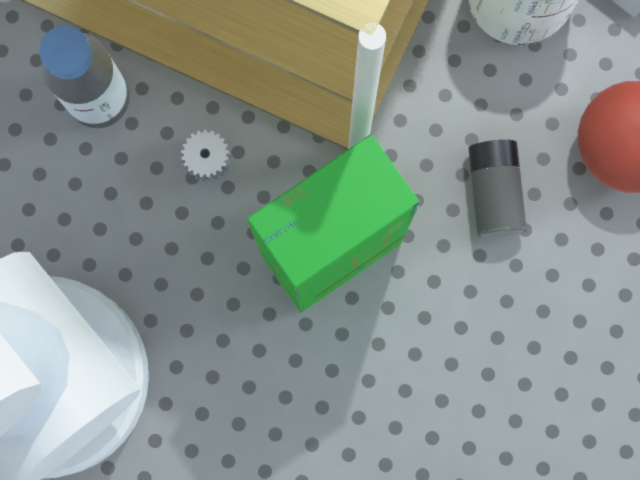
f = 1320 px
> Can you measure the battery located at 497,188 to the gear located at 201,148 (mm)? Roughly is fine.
200 mm
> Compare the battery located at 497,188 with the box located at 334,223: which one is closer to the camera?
the box
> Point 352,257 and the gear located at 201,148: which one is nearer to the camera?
point 352,257
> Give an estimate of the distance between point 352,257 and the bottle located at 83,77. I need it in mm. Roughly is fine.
203 mm
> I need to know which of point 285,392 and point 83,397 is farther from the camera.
point 285,392
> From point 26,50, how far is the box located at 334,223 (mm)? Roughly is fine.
316 mm
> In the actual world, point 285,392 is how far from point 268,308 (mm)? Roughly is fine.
58 mm
